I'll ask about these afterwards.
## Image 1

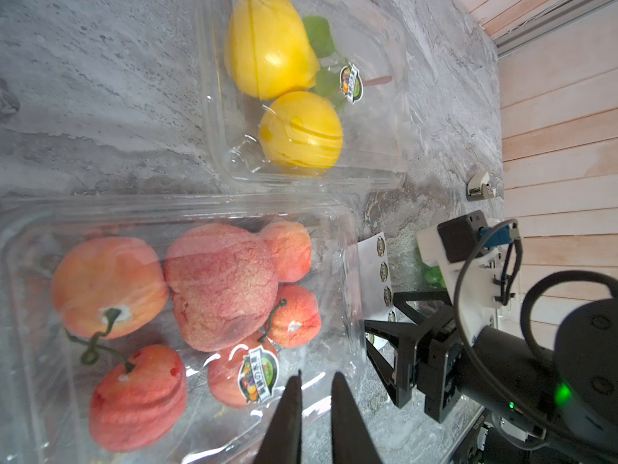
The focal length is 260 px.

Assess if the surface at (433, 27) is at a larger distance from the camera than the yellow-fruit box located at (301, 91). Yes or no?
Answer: yes
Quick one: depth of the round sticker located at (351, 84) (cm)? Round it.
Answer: 17 cm, roughly.
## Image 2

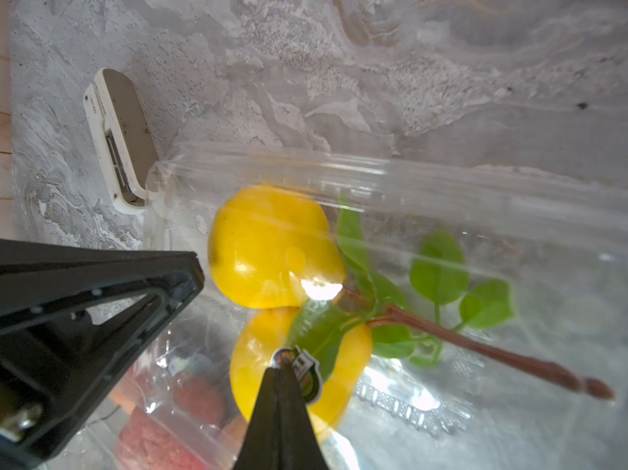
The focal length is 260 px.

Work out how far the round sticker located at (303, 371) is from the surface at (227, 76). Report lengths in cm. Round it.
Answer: Around 17 cm.
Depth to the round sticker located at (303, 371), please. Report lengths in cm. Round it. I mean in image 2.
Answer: It's 9 cm away.
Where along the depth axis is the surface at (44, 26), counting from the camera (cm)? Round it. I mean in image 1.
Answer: Somewhere near 14 cm.
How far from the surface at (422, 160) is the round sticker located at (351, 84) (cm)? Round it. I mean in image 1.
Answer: Somewhere around 24 cm.
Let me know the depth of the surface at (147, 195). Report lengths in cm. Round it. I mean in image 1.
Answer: Around 17 cm.
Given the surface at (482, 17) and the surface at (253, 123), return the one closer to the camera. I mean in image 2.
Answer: The surface at (482, 17) is closest.
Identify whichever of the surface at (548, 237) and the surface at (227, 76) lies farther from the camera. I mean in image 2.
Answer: The surface at (227, 76) is deeper.
